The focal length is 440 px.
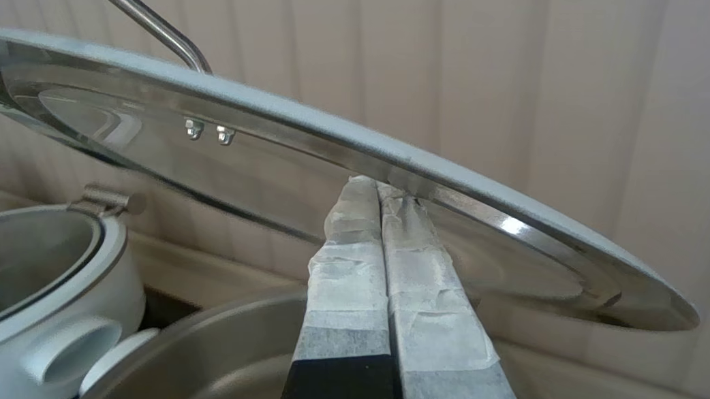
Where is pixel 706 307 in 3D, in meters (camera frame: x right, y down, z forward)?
(0.276, 0.085, 0.346)

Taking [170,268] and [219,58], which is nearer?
[219,58]

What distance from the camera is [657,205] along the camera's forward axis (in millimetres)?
336

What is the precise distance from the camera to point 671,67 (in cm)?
30.1

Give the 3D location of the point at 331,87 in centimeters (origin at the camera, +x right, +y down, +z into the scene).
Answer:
(-2.4, -11.1, 43.8)

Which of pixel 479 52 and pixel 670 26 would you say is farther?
pixel 479 52

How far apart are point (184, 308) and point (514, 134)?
0.46 m

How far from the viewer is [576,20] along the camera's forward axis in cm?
31.7

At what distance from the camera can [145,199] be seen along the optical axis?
0.62m

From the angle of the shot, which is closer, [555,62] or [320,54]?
[555,62]

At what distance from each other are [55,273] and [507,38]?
575 millimetres

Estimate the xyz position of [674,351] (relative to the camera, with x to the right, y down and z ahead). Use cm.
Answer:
(26.9, 12.9, 37.1)

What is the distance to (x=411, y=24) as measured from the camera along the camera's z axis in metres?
0.38

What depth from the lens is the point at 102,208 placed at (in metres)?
0.59

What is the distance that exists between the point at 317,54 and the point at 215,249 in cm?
34.6

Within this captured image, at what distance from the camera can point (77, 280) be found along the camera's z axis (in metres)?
0.43

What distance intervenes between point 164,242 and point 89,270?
0.815 ft

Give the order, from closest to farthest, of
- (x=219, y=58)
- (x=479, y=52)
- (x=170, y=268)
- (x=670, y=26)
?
1. (x=670, y=26)
2. (x=479, y=52)
3. (x=219, y=58)
4. (x=170, y=268)

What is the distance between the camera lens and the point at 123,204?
57.8cm

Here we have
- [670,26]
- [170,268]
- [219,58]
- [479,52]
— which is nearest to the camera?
[670,26]

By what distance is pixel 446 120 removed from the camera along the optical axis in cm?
39.2

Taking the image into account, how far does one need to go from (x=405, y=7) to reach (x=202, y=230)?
43.1 cm

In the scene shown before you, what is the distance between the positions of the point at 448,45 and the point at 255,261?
0.39 m
